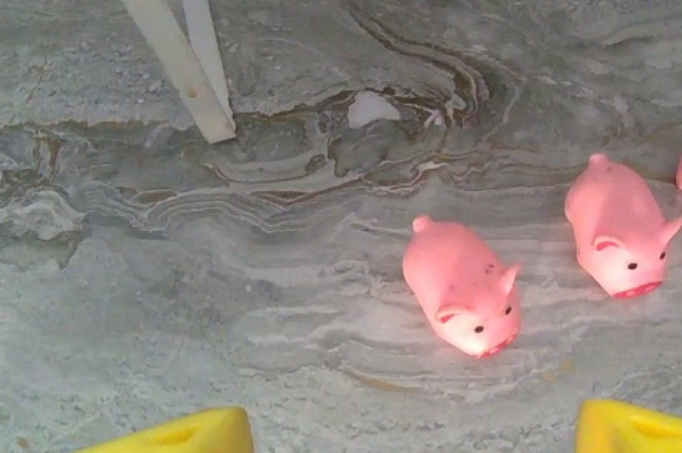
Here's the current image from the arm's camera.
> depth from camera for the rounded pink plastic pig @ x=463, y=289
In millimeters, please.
185 millimeters
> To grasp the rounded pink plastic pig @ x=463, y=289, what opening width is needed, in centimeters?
3.2 centimeters
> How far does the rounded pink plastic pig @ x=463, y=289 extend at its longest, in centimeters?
4.6 centimeters
